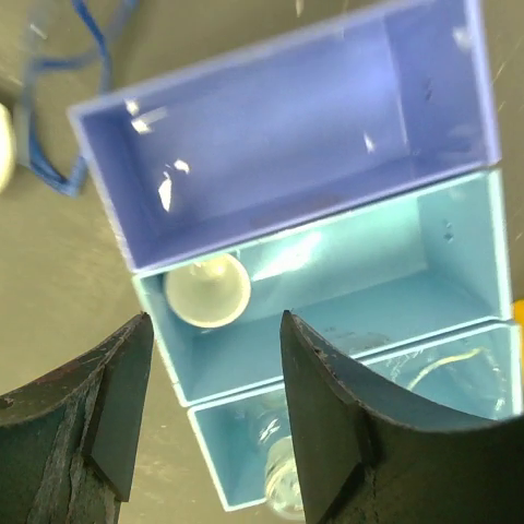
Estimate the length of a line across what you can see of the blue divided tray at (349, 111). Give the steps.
Actual size ≈ 16.6 cm
Opposite edges: (100, 190), (487, 68)
Size in the image = sqrt((487 - 100)^2 + (190 - 68)^2) = 406 px
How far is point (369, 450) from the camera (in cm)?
6.2
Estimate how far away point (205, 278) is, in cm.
25.2
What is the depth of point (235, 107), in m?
0.24
